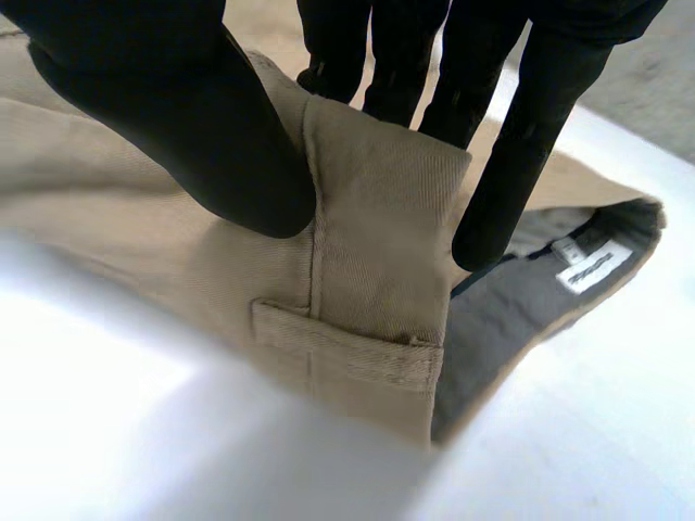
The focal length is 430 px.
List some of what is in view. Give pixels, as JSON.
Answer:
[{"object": "white label", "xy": [592, 268]}]

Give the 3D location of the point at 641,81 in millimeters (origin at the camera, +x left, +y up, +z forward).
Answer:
(-400, 235, 569)

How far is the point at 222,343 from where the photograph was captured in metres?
0.17

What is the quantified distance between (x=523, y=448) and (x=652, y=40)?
611 mm

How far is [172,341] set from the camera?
163 mm

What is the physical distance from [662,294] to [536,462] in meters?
0.19

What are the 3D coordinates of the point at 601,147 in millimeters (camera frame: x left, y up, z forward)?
(-308, 132, 508)

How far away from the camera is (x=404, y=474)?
0.15 metres

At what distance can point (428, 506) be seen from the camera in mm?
147

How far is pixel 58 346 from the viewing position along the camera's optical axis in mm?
151

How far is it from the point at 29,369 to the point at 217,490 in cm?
7.6

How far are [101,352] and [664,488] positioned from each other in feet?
0.76

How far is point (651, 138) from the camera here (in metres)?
0.58

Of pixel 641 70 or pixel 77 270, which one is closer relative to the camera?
pixel 77 270

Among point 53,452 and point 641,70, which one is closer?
point 53,452

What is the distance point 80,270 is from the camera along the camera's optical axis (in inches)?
6.87

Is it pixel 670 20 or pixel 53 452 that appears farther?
pixel 670 20

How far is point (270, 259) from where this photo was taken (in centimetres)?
12.2
